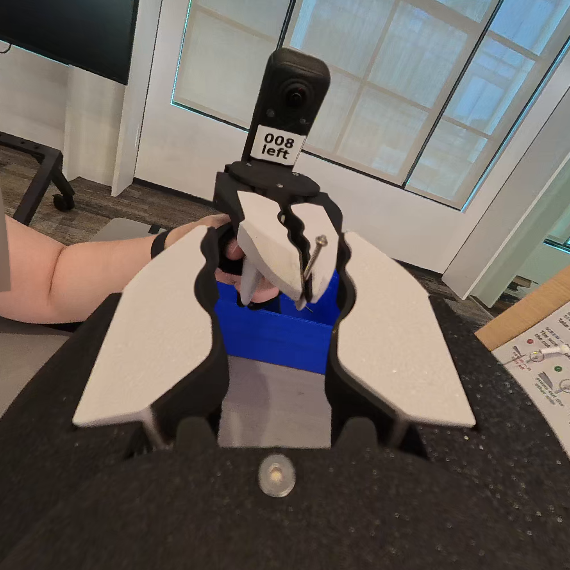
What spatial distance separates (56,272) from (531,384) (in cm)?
55.5

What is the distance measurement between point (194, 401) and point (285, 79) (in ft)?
0.69

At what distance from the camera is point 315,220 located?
0.20 m

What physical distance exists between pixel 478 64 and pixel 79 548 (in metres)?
3.58

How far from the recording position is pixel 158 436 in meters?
0.07

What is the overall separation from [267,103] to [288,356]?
360 mm

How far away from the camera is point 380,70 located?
2.51 meters

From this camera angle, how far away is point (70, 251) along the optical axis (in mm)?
367

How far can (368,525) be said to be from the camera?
0.05m

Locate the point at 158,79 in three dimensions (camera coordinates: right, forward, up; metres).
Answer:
(-1.008, 2.317, 1.634)

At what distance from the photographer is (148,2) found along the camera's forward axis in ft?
6.10

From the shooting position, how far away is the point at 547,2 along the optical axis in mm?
2352

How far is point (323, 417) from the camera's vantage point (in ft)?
1.48

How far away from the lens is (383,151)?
113.31 inches

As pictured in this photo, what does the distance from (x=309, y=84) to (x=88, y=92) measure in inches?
106.85

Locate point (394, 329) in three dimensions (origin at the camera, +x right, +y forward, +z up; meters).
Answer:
(0.027, 0.082, -0.011)

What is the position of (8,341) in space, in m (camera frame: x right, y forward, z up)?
(-0.327, 0.372, -0.064)
